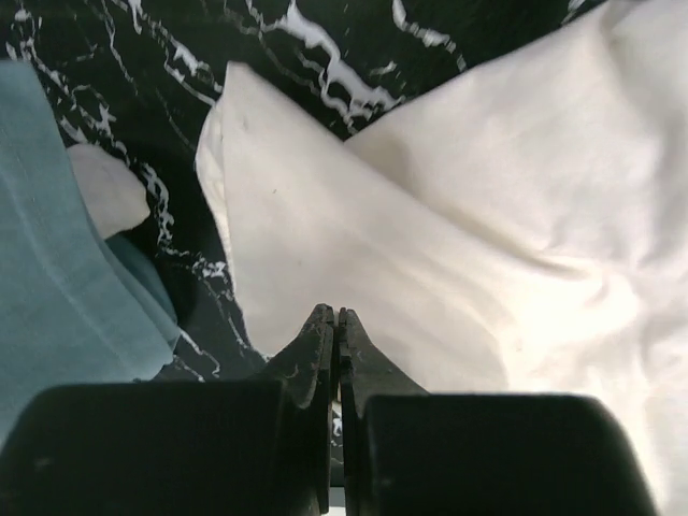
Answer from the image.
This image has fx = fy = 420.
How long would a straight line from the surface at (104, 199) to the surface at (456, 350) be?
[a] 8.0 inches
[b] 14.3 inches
a
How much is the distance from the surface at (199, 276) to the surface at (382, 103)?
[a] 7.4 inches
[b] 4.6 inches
a
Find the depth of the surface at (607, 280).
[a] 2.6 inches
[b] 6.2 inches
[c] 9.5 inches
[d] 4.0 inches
b
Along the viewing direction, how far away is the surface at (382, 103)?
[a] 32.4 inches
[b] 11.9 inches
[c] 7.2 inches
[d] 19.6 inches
c
